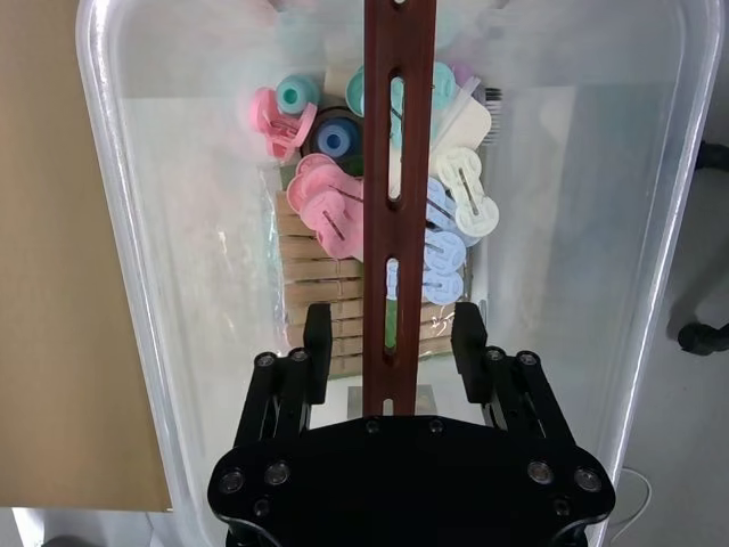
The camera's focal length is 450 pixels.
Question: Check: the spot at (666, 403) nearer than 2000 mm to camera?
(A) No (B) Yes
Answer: B

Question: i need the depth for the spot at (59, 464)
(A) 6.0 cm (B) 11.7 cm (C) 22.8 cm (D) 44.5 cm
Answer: D

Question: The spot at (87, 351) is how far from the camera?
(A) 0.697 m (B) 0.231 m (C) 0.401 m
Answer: C

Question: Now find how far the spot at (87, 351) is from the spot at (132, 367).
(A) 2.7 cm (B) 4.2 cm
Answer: B

